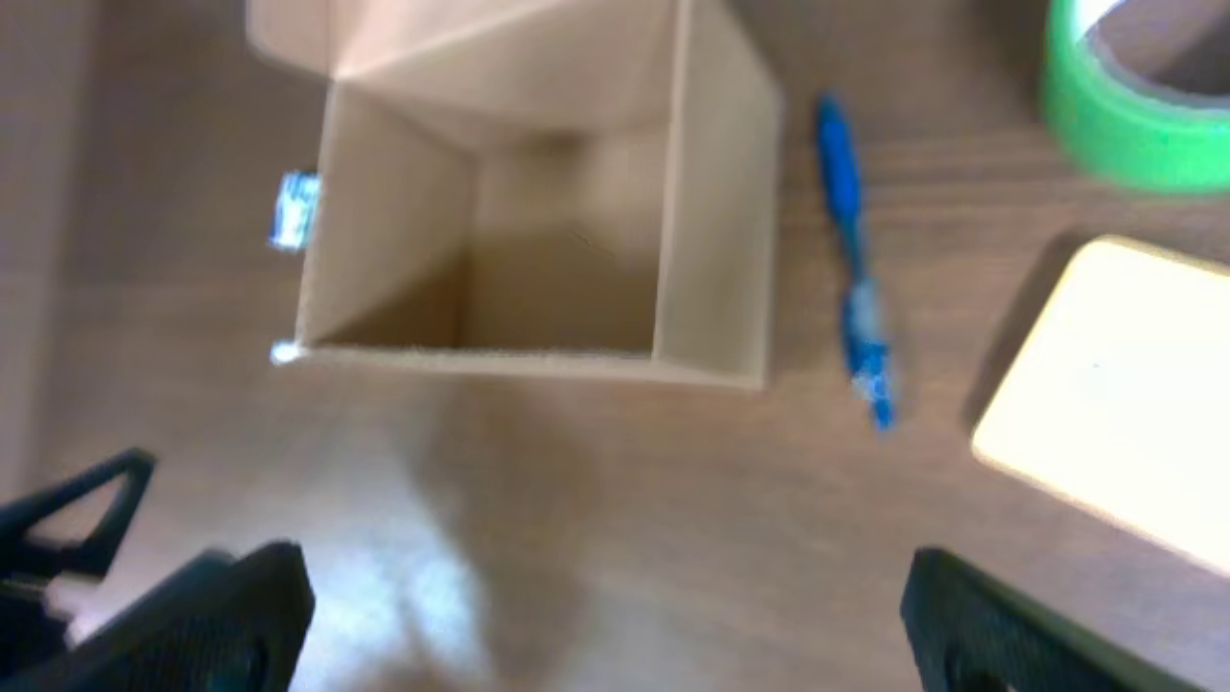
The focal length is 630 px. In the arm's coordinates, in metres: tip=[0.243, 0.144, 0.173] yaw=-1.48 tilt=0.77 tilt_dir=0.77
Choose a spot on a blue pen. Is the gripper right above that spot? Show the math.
Blue pen: pixel (852, 260)
Where the gripper would land: (852, 489)
Error right in the image ≈ 0.004 m
Error up in the image ≈ 0.093 m
Image right, in the arm's axes = (cos(yaw), sin(yaw)) = (cos(-1.48), sin(-1.48)) = (0.091, -0.996)
Image up, in the arm's axes = (-sin(yaw), cos(yaw)) = (0.996, 0.091)
Move = error right · image right + error up · image up = 0.004 · (0.091, -0.996) + 0.093 · (0.996, 0.091) = (0.093, 0.004) m
New position = tip + move = (0.243, 0.144) + (0.093, 0.004) = (0.336, 0.148) m
Distance to move = √(0.093² + 0.004²) = 0.093 m
Lined up (within 0.02 m)? 0.093 ≥ 0.02, so no
